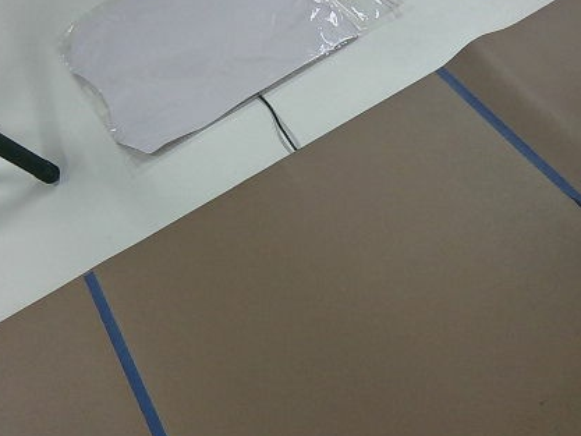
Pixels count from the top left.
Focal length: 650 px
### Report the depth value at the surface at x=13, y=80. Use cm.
93

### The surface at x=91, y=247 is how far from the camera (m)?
0.76

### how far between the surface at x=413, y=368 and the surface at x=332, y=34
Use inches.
20

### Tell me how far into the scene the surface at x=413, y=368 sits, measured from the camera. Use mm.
504

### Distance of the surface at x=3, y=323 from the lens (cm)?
60

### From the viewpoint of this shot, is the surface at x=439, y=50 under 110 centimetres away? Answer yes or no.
yes

